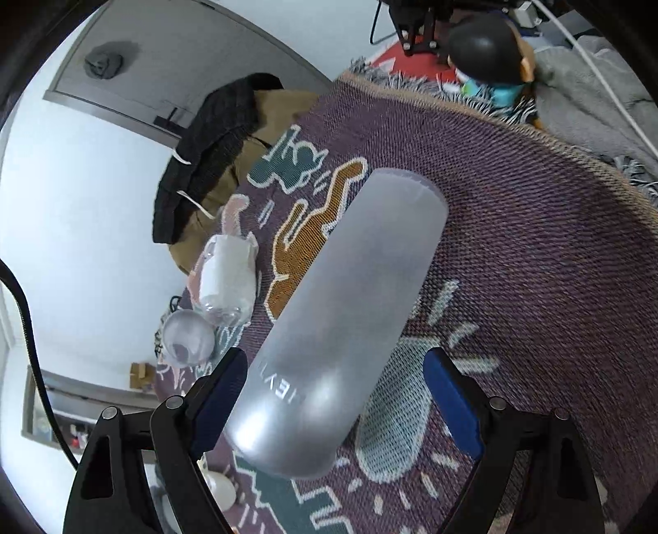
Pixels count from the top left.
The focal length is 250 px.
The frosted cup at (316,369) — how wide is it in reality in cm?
6.0
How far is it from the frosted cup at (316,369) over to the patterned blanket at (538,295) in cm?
12.3
